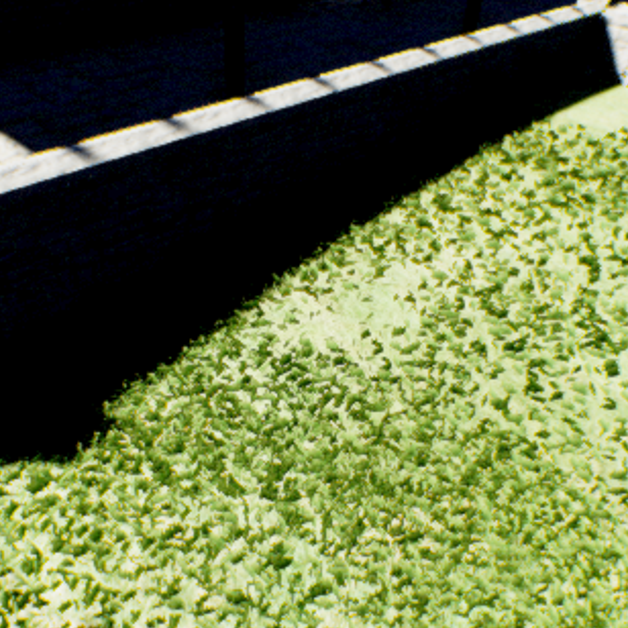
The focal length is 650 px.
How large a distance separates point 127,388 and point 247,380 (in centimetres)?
85

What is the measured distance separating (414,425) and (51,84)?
637 centimetres

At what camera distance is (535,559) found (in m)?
3.56

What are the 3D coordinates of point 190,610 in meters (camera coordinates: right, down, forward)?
(-0.66, 1.58, 3.33)

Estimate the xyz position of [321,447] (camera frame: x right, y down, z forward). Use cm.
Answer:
(4, 87, 414)

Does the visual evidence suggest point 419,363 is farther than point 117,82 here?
No

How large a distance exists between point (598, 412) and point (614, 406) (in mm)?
112

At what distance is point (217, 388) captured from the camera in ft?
15.0

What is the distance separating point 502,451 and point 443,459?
377 mm

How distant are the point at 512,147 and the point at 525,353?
3.40 meters

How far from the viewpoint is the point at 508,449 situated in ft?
13.7

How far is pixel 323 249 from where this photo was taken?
578cm

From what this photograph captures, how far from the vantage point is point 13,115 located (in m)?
7.15

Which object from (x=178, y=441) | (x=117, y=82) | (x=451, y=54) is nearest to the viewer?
(x=178, y=441)

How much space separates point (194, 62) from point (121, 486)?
6.74 metres

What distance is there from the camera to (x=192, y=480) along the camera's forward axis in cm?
398

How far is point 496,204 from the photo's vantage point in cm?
642

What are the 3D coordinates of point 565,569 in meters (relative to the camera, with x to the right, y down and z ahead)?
(1.37, 1.40, 3.50)

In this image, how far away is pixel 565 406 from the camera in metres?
4.45

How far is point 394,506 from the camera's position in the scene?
12.5 ft

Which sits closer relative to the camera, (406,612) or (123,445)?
(406,612)

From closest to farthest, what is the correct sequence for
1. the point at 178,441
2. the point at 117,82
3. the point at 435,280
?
the point at 178,441 < the point at 435,280 < the point at 117,82

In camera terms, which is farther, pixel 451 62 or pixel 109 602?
pixel 451 62
